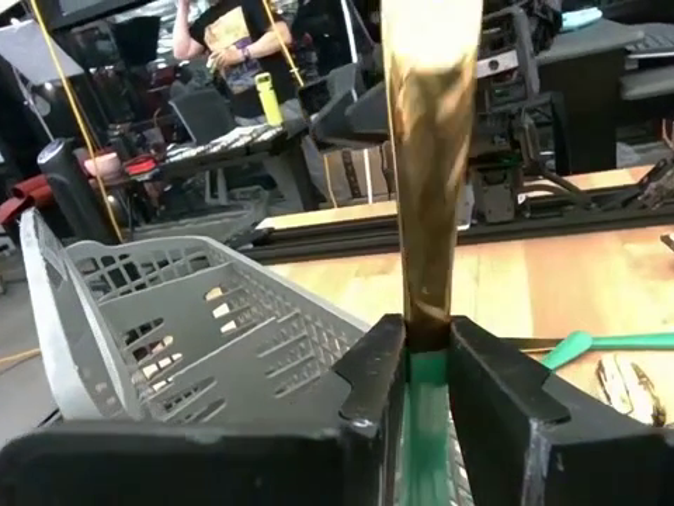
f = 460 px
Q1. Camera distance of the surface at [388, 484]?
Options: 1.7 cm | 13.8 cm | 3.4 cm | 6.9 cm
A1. 6.9 cm

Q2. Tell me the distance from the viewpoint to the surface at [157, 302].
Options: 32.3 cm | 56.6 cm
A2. 32.3 cm

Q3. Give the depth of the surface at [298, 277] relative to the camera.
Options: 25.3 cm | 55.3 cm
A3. 55.3 cm

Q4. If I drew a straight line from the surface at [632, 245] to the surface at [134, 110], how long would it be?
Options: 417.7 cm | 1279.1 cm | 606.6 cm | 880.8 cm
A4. 417.7 cm

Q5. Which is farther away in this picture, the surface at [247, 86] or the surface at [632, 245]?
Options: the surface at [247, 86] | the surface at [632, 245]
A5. the surface at [247, 86]

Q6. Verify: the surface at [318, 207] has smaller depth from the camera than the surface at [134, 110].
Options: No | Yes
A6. Yes

